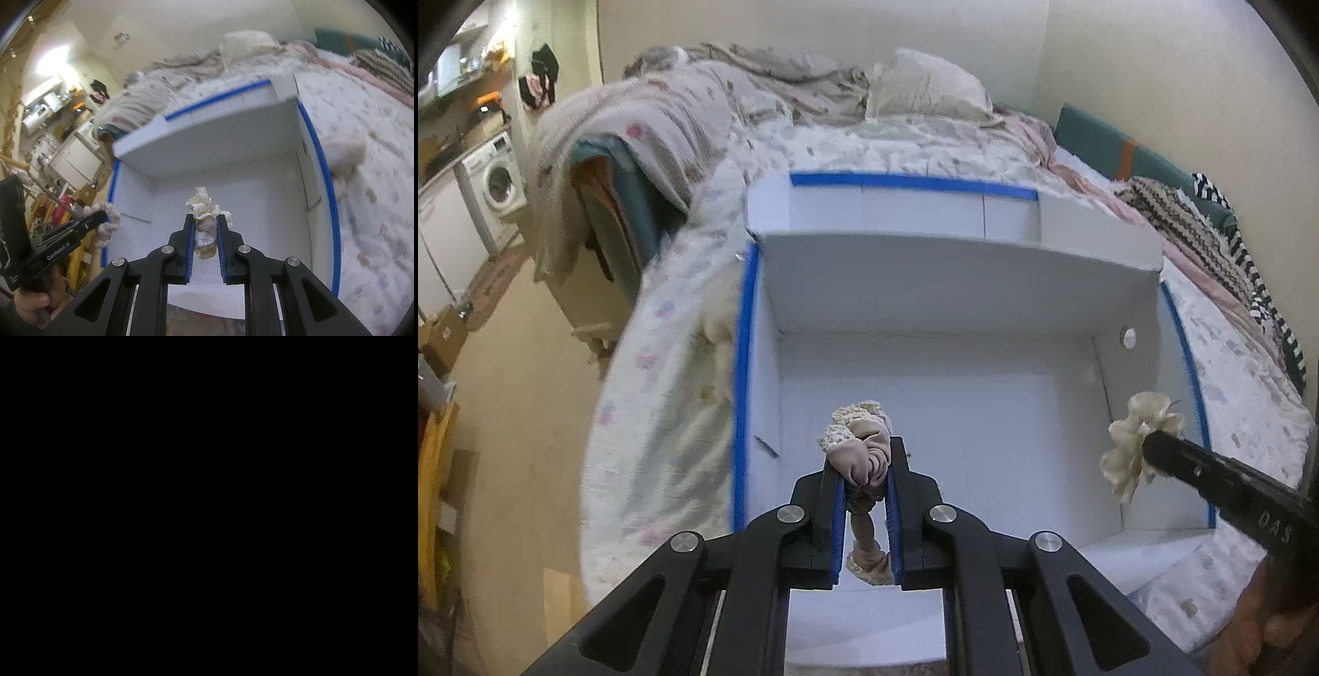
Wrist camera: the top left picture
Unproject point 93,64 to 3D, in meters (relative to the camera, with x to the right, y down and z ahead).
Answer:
(-2.487, -2.530, 2.148)

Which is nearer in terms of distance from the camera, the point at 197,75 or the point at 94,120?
the point at 94,120

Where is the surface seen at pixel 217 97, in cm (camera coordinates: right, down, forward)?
(3.2, -22.8, 40.4)

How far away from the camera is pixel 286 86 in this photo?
191mm

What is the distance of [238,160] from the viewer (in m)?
0.289

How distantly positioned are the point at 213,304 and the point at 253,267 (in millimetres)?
120

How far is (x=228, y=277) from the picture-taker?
62mm

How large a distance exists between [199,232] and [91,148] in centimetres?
300.2

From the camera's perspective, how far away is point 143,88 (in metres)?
0.746

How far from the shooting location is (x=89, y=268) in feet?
3.462

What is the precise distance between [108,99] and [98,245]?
139.98 inches

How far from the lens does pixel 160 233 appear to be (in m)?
0.321

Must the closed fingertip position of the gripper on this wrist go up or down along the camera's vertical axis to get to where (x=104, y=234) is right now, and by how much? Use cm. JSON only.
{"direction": "down", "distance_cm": 3.8}

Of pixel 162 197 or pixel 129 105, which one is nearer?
pixel 162 197

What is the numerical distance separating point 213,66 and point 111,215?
53.09 inches

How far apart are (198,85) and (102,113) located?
63.0 cm

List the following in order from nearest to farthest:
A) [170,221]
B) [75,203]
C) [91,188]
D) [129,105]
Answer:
1. [170,221]
2. [129,105]
3. [75,203]
4. [91,188]

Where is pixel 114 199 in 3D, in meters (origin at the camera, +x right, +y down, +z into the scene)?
(-0.174, 0.040, 0.268)

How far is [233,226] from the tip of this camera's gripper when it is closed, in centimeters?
14.1

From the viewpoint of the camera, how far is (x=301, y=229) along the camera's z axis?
0.203 m

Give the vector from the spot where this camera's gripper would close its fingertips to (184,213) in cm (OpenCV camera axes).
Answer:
(-4.4, 3.1, 18.3)

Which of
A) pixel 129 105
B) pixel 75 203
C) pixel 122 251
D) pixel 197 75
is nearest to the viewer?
pixel 122 251

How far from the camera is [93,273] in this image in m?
1.011

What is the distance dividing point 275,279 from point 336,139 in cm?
24.4

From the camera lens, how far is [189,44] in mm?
1121

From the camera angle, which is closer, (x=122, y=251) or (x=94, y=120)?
(x=122, y=251)

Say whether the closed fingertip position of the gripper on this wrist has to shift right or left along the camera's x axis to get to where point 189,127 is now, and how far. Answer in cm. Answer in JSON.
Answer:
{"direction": "left", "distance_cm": 2.4}
